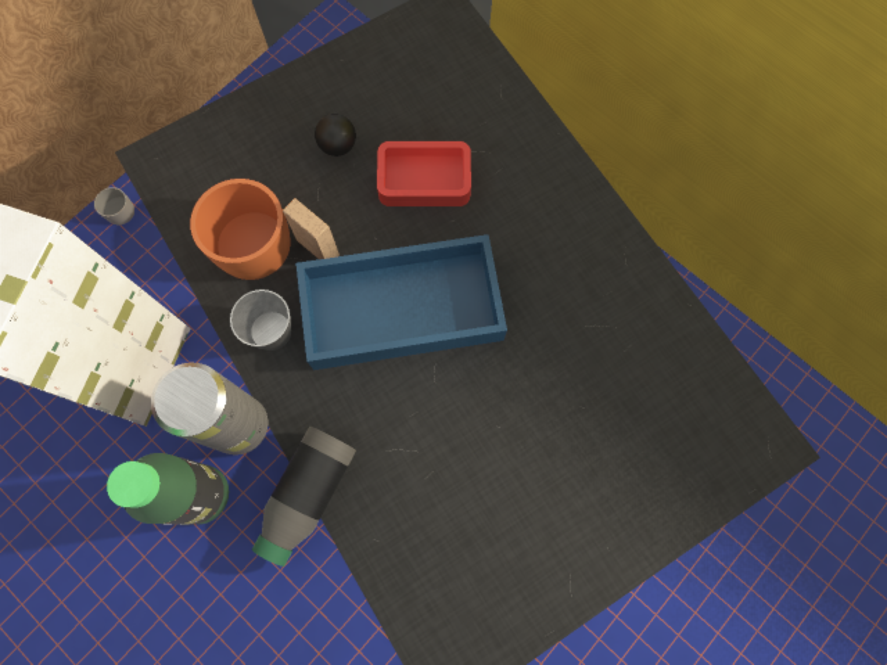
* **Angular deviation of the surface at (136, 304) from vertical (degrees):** 0
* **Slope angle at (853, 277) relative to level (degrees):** 90
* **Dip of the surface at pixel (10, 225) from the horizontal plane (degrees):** 0
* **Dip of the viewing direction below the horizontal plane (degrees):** 74
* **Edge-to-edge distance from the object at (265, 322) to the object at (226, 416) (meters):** 0.04
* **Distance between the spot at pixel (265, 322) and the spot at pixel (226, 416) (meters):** 0.15
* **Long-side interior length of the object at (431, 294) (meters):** 0.16
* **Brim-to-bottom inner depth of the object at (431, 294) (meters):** 0.03
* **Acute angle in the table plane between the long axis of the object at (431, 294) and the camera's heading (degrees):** 80
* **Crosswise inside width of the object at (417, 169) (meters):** 0.04
